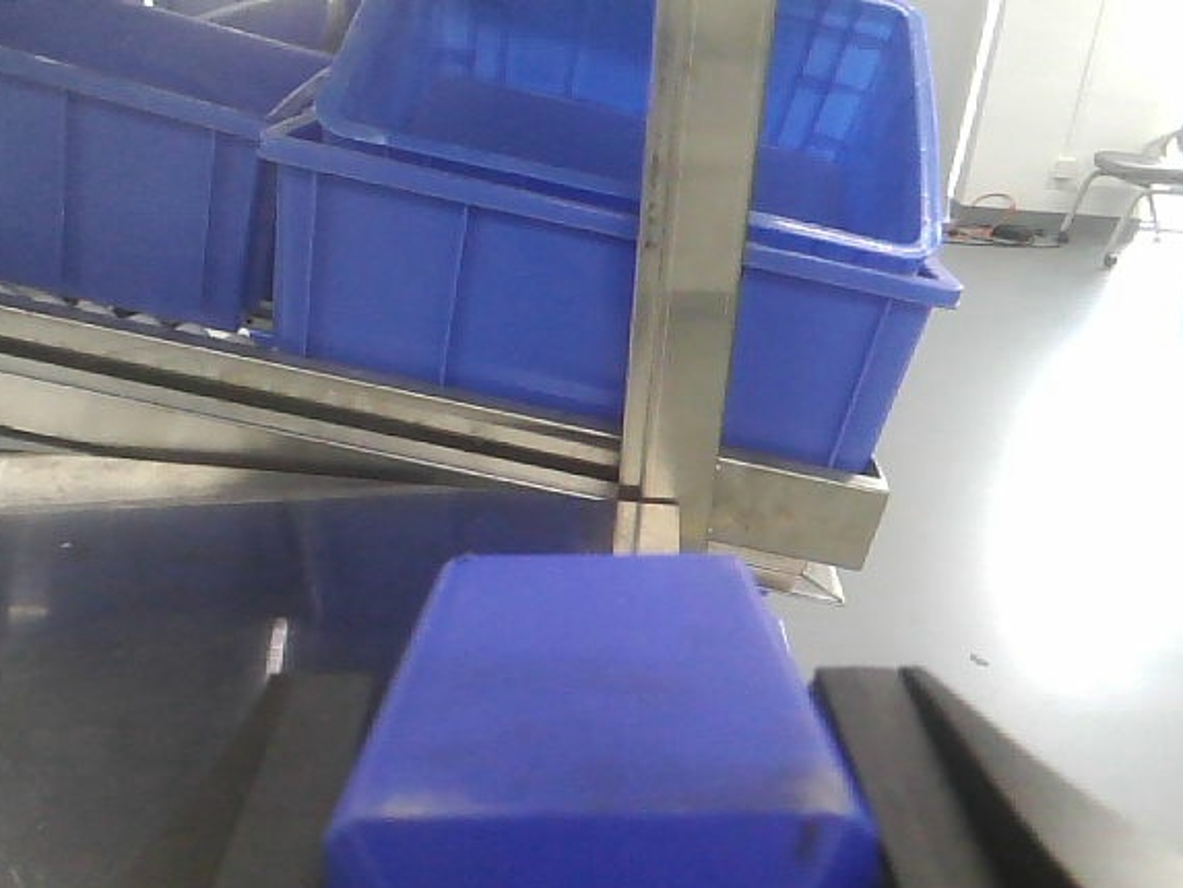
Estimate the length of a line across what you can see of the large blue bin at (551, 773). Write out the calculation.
Real size ≈ 4.0 cm
Opposite edges: (354, 773), (849, 773)
Size in the image = 849 − 354 = 495 px
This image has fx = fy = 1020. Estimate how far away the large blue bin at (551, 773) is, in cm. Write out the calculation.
Depth = focal length × real size / size in the image = 1020 × 4.0 / 495 = 8.2 cm
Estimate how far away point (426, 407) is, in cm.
72.6
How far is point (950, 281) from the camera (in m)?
0.699
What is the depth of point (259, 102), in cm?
89.6
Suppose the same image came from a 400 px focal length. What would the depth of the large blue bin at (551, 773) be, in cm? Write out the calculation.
Depth = focal length × real size / size in the image = 400 × 4.0 / 495 = 3.2 cm
